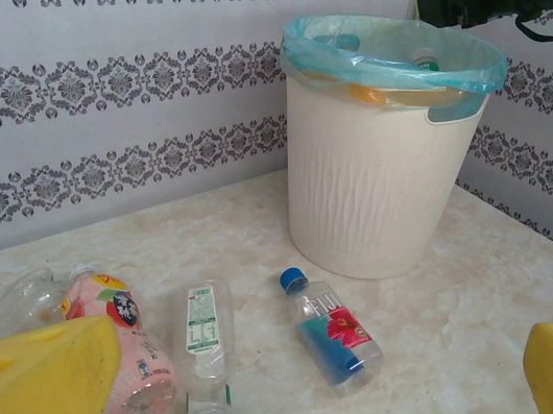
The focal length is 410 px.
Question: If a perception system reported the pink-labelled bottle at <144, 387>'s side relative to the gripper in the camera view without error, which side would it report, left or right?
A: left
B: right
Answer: A

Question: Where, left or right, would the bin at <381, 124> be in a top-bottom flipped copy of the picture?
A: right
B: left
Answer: A

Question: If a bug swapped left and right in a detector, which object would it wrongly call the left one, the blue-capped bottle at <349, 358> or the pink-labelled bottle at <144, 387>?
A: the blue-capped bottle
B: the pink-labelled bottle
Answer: A

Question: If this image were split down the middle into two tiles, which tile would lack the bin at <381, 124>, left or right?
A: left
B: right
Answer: A

